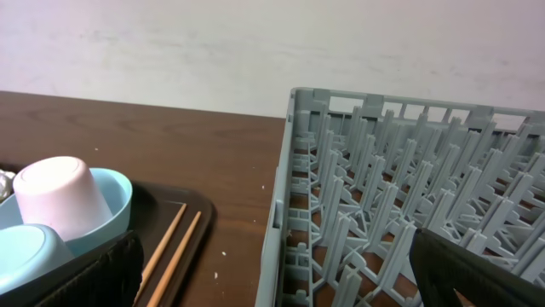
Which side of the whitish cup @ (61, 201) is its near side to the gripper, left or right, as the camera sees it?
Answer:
Right.
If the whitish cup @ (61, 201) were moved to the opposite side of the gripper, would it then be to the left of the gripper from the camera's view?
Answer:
No.
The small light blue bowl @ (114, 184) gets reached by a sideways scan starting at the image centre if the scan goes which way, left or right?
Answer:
Left.
